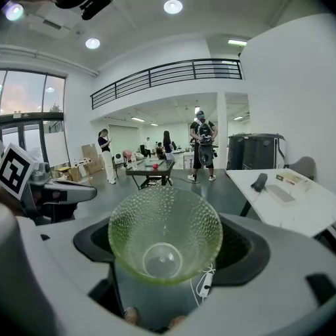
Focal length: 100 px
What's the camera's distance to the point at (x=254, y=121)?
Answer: Its depth is about 204.1 centimetres.
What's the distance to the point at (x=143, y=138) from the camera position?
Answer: 636.3 centimetres from the camera.
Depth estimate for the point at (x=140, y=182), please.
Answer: That's 261.3 centimetres.
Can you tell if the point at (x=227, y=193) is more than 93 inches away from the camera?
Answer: nope
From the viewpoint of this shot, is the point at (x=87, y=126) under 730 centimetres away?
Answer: yep
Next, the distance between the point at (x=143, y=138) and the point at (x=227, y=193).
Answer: About 594.9 centimetres apart.
